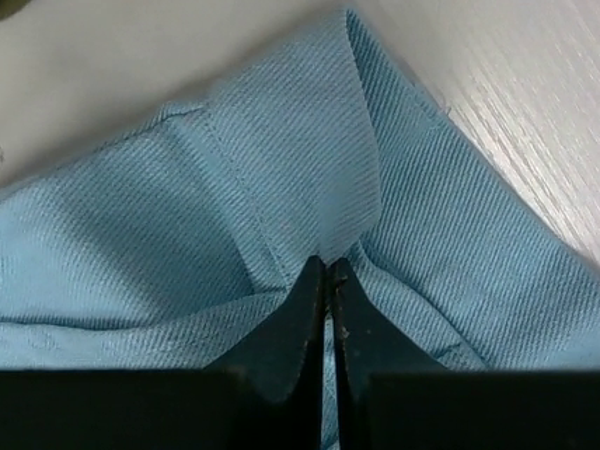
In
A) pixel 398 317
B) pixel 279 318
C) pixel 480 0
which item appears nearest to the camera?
pixel 279 318

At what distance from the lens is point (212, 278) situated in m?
0.155

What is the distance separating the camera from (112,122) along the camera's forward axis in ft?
0.502

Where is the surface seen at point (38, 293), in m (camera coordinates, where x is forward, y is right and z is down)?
(0.163, -0.075, 0.020)

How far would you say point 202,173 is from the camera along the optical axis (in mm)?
145

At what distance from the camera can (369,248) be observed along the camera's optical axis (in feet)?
0.483

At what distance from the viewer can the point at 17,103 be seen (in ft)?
0.510

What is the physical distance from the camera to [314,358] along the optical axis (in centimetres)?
8.5

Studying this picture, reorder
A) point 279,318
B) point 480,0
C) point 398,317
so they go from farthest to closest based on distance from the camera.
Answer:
point 398,317 > point 480,0 > point 279,318

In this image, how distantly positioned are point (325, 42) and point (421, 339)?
0.084 m

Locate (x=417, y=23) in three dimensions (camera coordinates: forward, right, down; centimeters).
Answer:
(13.3, 2.9, -5.0)

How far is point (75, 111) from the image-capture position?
0.504 feet

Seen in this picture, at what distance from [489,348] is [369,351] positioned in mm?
80

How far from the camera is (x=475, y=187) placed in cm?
14.1

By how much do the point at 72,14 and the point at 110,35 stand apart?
0.44 inches

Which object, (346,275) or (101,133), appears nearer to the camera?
(346,275)

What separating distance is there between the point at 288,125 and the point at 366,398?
0.345 ft

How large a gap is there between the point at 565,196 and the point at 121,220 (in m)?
0.120

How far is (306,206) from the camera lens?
0.463ft

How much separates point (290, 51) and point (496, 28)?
0.169 ft

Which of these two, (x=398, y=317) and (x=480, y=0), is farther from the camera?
(x=398, y=317)

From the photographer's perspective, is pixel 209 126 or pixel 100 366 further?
pixel 100 366

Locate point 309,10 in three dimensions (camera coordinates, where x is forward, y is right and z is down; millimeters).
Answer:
(135, 2, -54)
